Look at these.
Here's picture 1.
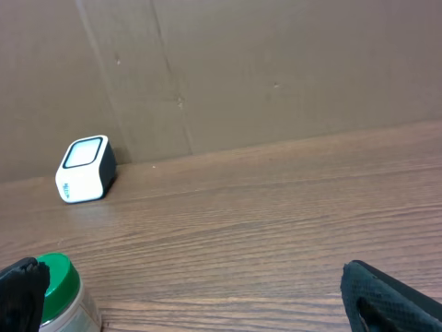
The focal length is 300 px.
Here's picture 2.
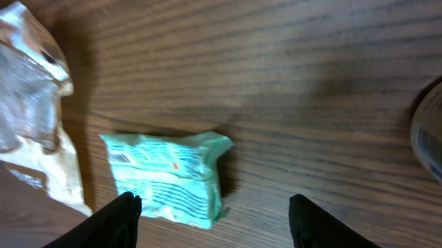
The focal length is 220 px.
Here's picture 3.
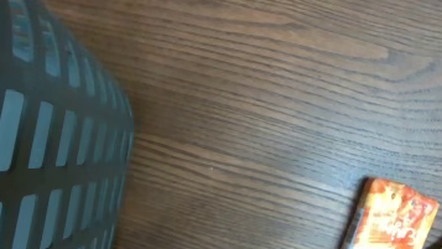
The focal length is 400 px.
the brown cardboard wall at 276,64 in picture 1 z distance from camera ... 0.553 metres
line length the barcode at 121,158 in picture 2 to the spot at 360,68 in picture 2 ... 0.179 metres
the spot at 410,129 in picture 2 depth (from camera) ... 0.124 metres
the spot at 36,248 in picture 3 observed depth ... 0.171 metres
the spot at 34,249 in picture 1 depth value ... 0.446 metres
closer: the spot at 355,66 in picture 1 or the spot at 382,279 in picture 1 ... the spot at 382,279 in picture 1
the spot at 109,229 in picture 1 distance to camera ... 0.456 metres
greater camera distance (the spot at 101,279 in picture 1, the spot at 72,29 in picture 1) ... the spot at 72,29 in picture 1
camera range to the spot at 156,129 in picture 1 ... 0.640 metres
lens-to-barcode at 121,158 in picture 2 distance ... 0.181 metres
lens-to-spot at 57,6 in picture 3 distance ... 0.364 metres
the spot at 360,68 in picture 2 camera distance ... 0.126 metres
